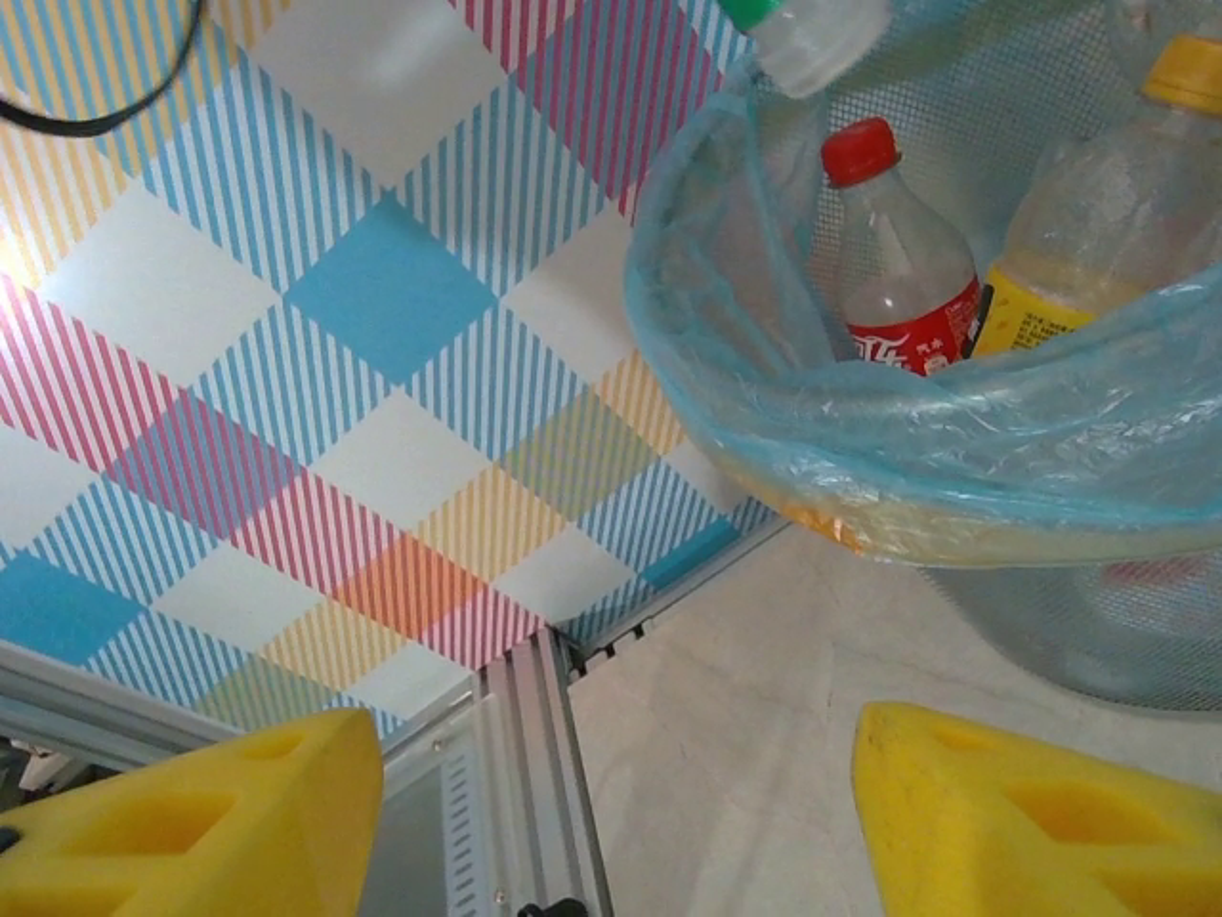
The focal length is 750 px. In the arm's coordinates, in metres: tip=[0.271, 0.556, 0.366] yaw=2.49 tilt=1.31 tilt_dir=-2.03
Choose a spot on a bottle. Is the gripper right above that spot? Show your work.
Bottle: at (905, 268)
Where the gripper would land: below the picture
Error right in the picture: about 0.060 m
Error up in the picture: about 0.257 m
Picture right, in the arm's axes = (cos(yaw), sin(yaw)) = (cos(2.49), sin(2.49)) = (-0.795, 0.606)
Picture up, in the arm's axes = (-sin(yaw), cos(yaw)) = (-0.606, -0.795)
Move = error right * picture right + error up * picture up = 0.060 * (-0.795, 0.606) + 0.257 * (-0.606, -0.795) = (-0.203, -0.168) m
New position = tip + move = (0.271, 0.556) + (-0.203, -0.168) = (0.068, 0.388) m
Distance to move = sqrt((-0.203)^2 + (-0.168)^2) = 0.264 m
Lined up (within 0.02 m)? 0.264 >= 0.02, so no
